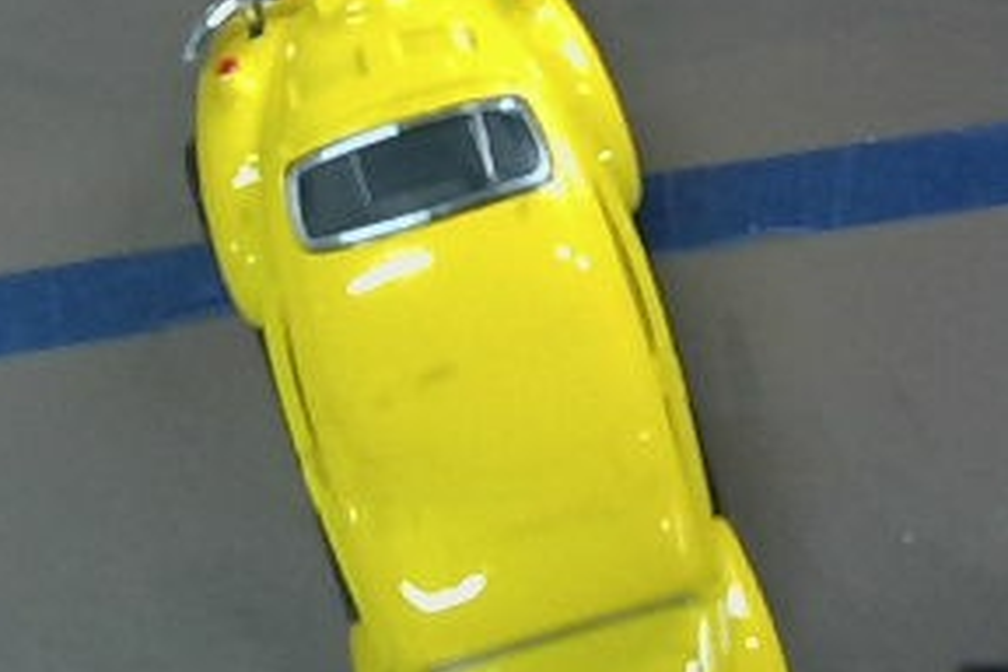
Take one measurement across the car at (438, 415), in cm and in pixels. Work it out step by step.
Real size ~ 4.1 cm
Endpoints: (300, 459), (673, 341)
Size in the image = sqrt((673 - 300)**2 + (459 - 341)**2) = 391 px
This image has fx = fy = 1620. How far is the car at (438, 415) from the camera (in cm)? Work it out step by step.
Distance = focal length * real size / size in the image = 1620 * 4.1 / 391 = 17.0 cm
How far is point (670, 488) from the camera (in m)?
0.16
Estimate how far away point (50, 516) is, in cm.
19.9
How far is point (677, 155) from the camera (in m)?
0.19
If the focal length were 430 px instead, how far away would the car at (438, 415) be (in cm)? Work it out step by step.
Distance = focal length * real size / size in the image = 430 * 4.1 / 391 = 4.5 cm
